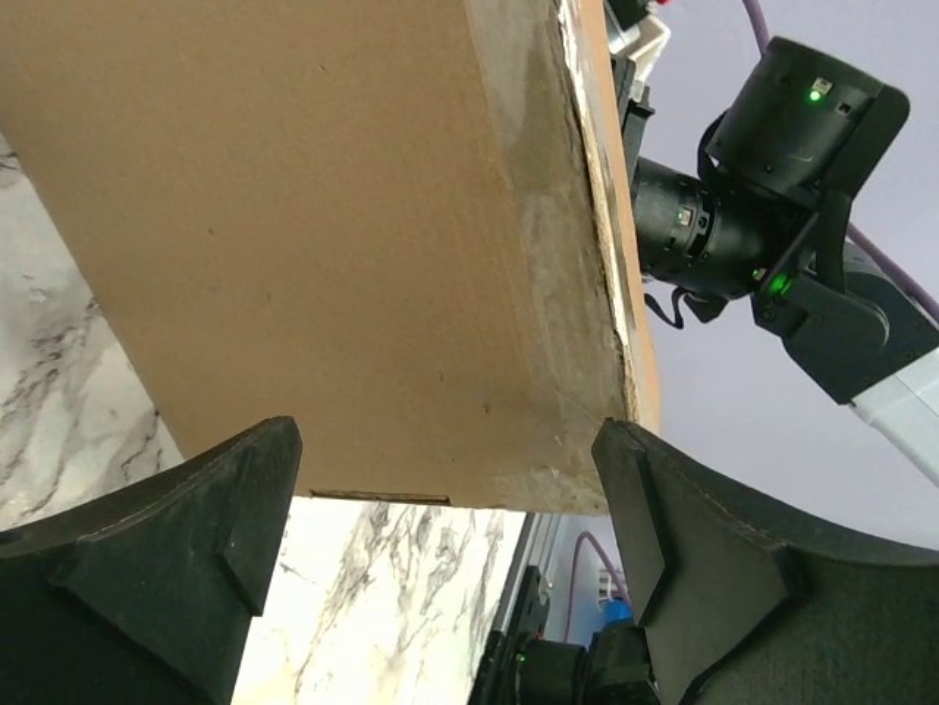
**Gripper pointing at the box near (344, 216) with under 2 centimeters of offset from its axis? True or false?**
false

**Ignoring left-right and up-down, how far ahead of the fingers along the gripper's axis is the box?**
4.4 centimeters

